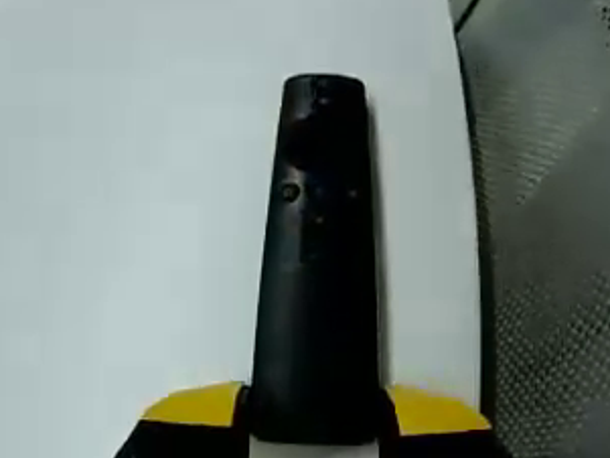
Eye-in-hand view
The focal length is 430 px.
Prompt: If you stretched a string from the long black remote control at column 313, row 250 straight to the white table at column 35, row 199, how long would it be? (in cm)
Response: 14.0 cm

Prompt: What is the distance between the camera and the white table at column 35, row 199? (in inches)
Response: 6.9 in

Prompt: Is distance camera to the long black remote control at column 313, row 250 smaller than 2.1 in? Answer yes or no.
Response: No

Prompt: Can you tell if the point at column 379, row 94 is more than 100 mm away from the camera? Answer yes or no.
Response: Yes

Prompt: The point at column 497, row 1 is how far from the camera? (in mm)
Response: 201 mm

